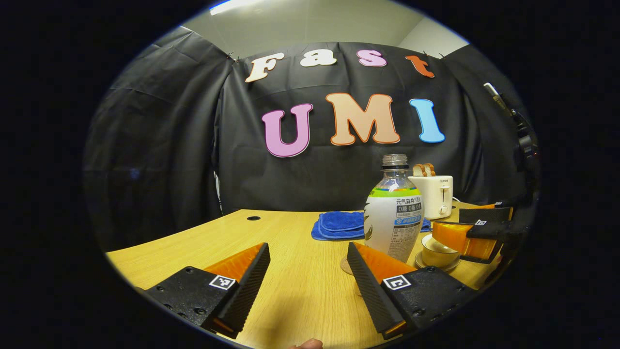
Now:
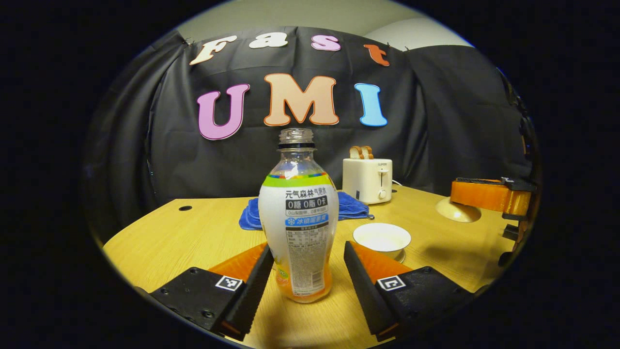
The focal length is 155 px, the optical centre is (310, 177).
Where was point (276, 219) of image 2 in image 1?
[383, 221]
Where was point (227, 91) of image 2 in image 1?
[292, 110]
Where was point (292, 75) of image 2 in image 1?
[350, 94]
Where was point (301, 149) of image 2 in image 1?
[399, 169]
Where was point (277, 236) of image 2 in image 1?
[382, 234]
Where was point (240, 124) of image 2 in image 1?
[307, 143]
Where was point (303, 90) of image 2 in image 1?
[363, 109]
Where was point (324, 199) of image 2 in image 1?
[419, 205]
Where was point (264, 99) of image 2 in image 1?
[328, 118]
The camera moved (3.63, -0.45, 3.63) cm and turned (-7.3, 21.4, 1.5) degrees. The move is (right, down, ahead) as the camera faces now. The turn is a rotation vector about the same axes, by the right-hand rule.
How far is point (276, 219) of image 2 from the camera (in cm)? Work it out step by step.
Match in image 1: (383, 221)
Lens distortion: too large to triangulate
Depth by eye ≈ 9.5 cm
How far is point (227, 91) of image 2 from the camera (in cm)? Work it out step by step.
Match in image 1: (292, 110)
Lens distortion: too large to triangulate
Depth by eye ≈ 53.0 cm
